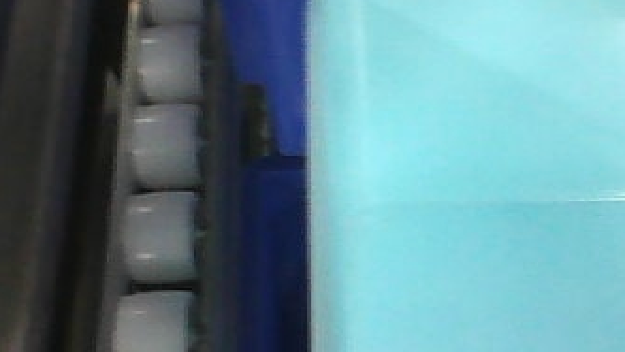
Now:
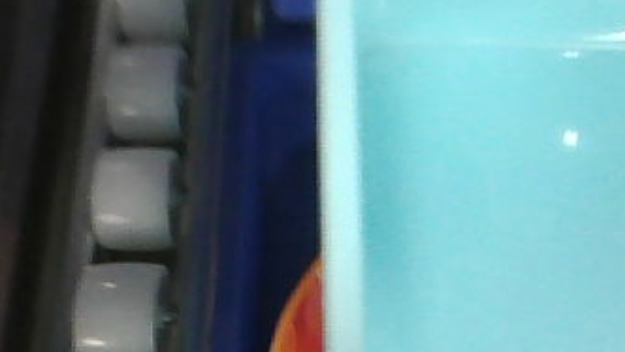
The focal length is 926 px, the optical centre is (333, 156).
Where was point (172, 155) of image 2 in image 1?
[188, 297]
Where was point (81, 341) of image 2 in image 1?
out of view
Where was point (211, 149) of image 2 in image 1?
[225, 288]
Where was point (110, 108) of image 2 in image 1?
[128, 255]
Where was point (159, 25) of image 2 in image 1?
[171, 173]
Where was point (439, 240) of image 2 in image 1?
out of view
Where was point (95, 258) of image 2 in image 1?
out of view
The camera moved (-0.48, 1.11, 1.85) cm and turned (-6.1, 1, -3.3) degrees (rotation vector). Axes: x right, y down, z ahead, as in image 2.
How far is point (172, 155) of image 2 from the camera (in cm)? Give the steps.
Same point in image 1: (188, 297)
Lens distortion: small
With the camera's turn undone = (188, 297) rotated by (6.1, -1, 3.3) degrees = (168, 189)
Disparity in y = 189 - 155 = 34 px
Pixels from centre = 189 - 156 = 33 px
Depth = (focal length * move down - pixels from centre * move ahead) / disparity = (926 * 1.11 - 33 * 1.85) / 34 = (1027.86 - 61.05) / 34 = 966.81 / 34 = 28.4 cm
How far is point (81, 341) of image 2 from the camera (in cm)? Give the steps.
Same point in image 1: out of view, so can't triangulate
Depth by eye ≈ 26.2 cm
